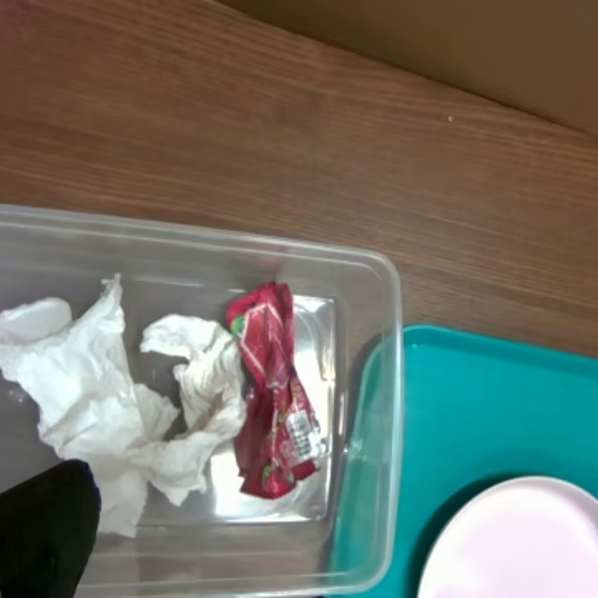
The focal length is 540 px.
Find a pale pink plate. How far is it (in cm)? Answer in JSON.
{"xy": [524, 542], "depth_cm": 41.6}
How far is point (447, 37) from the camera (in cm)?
41.3
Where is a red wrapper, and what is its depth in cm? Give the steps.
Pixel: (279, 439)
Edges: (258, 289), (284, 493)
Size in pixels = √((284 - 258)² + (493 - 289)²) = 206 px
Actual size ≈ 13.1 cm
Depth = focal length × actual size / size in pixels = 540 × 13.1 / 206 = 34.3 cm
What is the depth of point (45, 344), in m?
0.307
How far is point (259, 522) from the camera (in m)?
0.368
